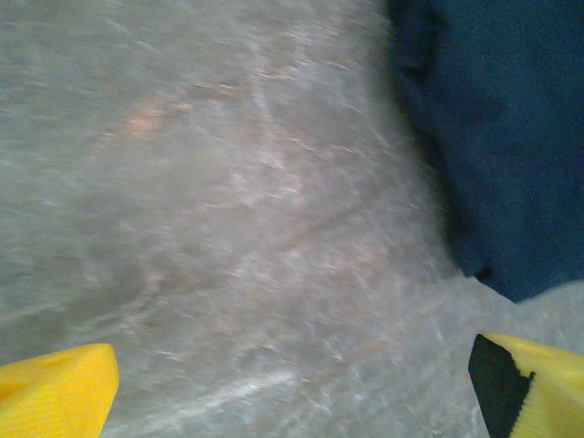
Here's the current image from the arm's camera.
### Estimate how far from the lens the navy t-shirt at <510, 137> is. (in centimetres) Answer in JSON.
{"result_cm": 20}

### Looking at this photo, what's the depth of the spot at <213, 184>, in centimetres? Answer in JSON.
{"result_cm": 18}

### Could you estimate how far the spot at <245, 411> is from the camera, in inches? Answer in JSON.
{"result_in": 7}

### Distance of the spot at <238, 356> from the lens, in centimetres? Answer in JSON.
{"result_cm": 18}

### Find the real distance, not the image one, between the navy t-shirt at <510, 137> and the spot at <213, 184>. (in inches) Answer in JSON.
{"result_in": 7}

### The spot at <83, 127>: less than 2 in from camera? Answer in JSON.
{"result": false}

